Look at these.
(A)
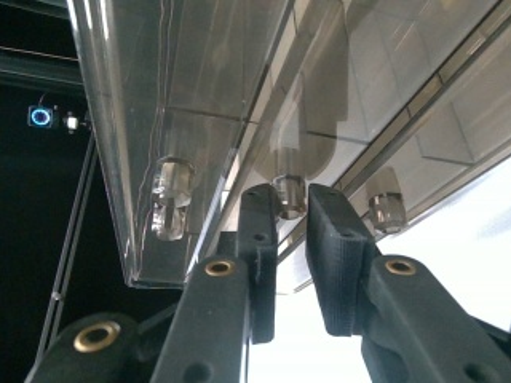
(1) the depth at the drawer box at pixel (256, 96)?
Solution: 2.8 inches.
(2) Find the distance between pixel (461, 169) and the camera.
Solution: 3.9 inches.
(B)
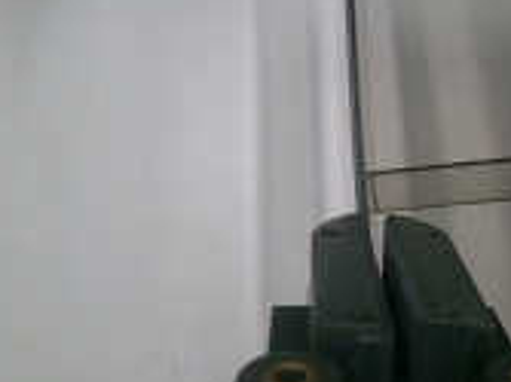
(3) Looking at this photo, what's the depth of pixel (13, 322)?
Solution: 6.9 inches.
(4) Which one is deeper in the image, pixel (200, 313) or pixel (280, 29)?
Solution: Pixel (280, 29).
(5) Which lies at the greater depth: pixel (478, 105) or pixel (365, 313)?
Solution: Pixel (478, 105).
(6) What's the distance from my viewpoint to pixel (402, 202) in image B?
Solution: 6.8 inches.
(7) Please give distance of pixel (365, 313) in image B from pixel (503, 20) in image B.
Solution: 5.8 inches.
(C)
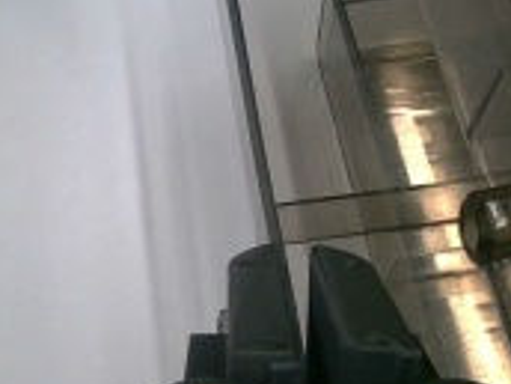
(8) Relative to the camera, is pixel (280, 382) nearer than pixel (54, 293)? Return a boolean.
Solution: True
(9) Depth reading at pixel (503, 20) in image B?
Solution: 7.6 inches.
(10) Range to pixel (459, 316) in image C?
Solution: 6.3 inches.
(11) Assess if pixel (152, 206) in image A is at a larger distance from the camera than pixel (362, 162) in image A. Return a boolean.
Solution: True
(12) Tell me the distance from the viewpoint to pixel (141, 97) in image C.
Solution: 8.2 inches.
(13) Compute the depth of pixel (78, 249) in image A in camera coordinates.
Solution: 43.6 inches.
